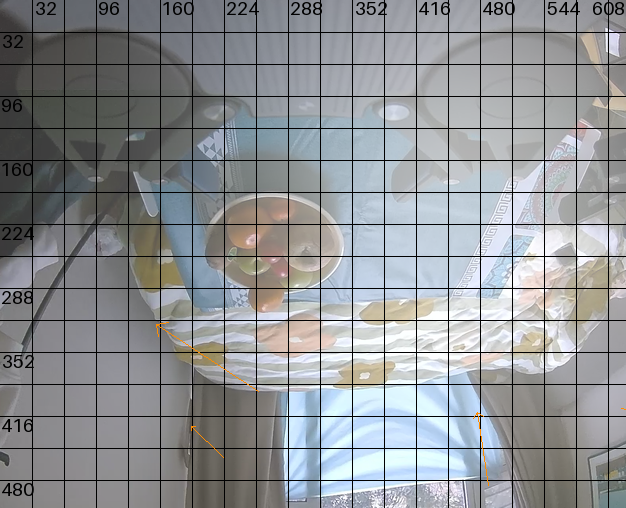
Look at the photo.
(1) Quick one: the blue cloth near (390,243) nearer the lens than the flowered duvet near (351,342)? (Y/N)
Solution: Y.
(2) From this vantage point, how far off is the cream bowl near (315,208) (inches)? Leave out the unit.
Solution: 15.3
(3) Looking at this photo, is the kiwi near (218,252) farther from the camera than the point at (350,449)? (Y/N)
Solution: N.
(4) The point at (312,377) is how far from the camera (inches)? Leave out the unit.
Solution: 49.9
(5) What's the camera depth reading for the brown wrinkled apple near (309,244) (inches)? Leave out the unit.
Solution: 15.1
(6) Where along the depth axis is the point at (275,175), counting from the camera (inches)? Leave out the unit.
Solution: 14.9
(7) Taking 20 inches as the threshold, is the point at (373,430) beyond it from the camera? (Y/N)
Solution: Y.
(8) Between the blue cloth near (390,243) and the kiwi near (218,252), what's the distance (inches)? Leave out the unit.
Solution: 10.6
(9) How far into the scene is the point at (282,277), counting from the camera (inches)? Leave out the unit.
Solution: 17.8
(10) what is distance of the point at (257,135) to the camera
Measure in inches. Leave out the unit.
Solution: 13.3
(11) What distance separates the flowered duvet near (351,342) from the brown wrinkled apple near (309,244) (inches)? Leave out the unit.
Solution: 30.6
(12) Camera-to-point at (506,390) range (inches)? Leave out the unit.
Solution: 58.3
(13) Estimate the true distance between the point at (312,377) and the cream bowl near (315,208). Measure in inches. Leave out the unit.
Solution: 42.2
